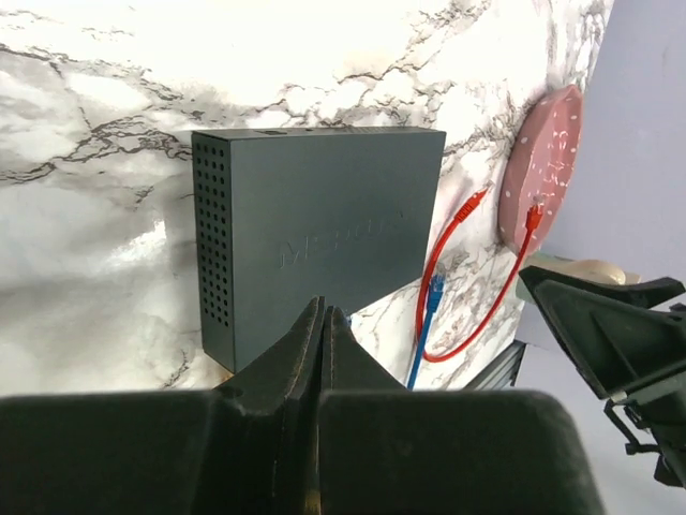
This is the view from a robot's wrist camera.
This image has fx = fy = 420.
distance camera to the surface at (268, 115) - 18.2cm
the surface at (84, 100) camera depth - 12.8cm
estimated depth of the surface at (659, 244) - 58.9cm
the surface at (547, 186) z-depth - 53.2cm
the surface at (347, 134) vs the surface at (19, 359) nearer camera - the surface at (19, 359)
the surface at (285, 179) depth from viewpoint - 16.7cm
